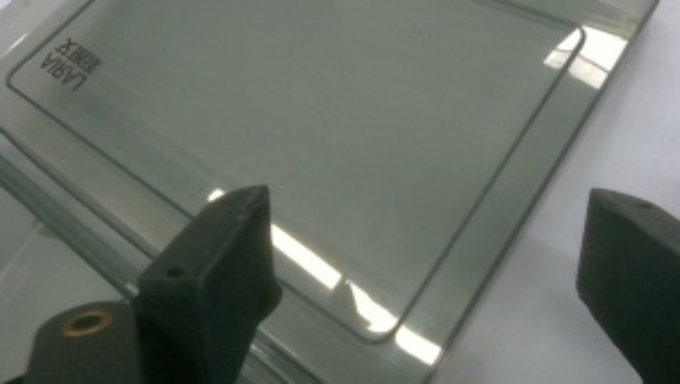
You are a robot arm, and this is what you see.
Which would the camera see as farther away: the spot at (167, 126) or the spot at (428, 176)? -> spot at (167, 126)
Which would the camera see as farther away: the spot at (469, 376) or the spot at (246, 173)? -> spot at (246, 173)
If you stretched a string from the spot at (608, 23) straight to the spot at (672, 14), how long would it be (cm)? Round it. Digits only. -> 2
